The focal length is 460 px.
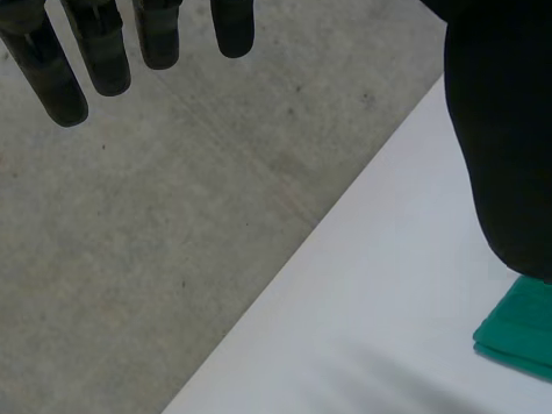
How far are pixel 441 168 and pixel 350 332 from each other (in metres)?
0.231

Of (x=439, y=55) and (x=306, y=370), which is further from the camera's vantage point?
(x=439, y=55)

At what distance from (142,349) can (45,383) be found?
0.137 meters

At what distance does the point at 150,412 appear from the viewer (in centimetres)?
64.5

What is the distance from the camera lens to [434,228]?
0.452 meters

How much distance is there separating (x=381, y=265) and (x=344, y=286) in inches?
2.02

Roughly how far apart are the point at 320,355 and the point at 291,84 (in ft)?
1.452

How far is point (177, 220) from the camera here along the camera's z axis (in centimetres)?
66.4

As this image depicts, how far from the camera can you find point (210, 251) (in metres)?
0.679

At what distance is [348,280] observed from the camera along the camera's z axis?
509 millimetres

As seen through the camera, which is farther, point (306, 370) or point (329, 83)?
point (329, 83)

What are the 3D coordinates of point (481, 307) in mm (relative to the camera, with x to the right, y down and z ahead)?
(145, 72, 328)

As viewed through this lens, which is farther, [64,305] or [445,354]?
[64,305]

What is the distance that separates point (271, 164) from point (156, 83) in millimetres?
208

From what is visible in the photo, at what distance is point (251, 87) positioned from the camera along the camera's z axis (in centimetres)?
70.5

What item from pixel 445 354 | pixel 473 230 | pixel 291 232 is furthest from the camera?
pixel 291 232

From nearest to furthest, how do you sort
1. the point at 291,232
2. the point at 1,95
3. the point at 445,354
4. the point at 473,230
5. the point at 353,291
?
the point at 445,354 < the point at 473,230 < the point at 353,291 < the point at 1,95 < the point at 291,232

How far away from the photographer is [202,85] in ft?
2.232

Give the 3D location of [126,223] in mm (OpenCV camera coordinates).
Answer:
(-215, 24, 640)

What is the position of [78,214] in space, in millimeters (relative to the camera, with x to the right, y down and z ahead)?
(-276, 10, 619)

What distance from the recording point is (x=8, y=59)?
0.595 metres

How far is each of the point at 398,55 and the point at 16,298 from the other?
2.298 ft

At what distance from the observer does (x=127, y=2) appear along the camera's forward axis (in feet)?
2.121
